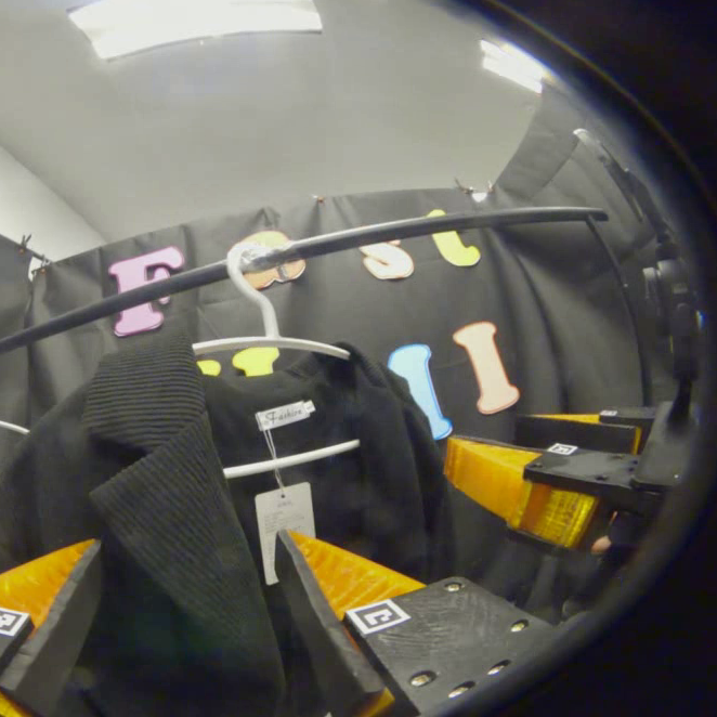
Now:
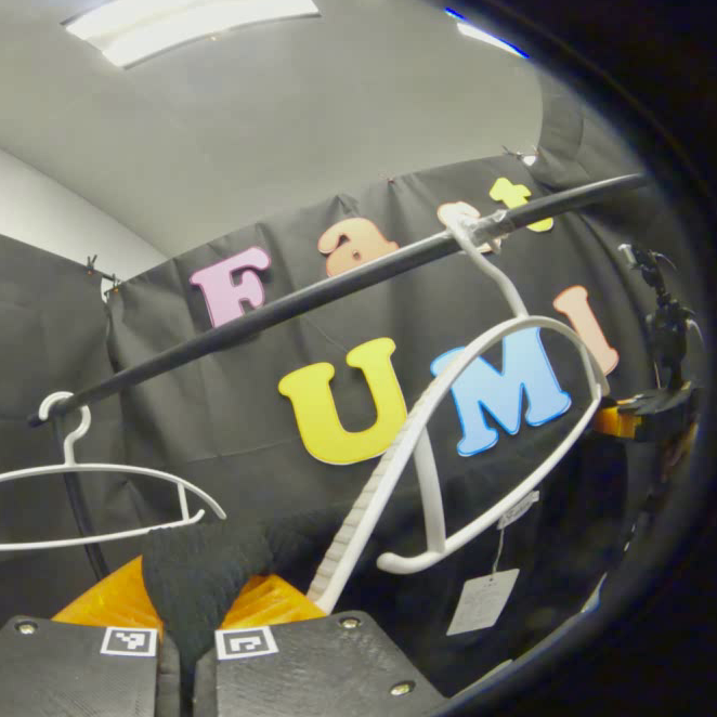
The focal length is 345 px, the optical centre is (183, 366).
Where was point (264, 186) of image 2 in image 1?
[214, 189]
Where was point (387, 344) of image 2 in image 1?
[272, 352]
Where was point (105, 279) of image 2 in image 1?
[35, 259]
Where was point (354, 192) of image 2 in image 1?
[281, 206]
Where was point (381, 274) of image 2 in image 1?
[167, 287]
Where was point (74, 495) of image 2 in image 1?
out of view
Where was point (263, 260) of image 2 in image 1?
[177, 260]
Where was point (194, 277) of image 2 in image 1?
[112, 268]
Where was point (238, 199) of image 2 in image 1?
[186, 198]
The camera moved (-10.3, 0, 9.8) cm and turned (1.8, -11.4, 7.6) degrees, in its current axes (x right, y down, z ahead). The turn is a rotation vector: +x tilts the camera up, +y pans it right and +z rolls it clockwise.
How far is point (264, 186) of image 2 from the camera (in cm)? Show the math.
Match in image 1: (214, 189)
Lens distortion: too large to triangulate
Depth by eye ~ 214.3 cm
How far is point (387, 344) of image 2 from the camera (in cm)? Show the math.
Match in image 1: (272, 352)
Lens distortion: too large to triangulate
Depth by eye ~ 77.5 cm
